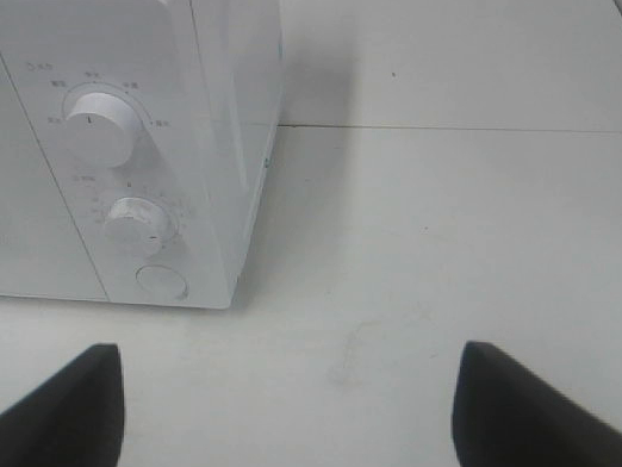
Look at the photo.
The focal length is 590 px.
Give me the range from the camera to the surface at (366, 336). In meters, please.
About 0.436 m from the camera.
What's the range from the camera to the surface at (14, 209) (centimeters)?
Looks like 38.2 cm.
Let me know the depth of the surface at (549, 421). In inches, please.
Close to 3.6 in.
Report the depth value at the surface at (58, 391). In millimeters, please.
Estimated at 92 mm.
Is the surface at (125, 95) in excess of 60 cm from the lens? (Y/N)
N.
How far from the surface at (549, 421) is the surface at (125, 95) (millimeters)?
It comes to 272 mm.
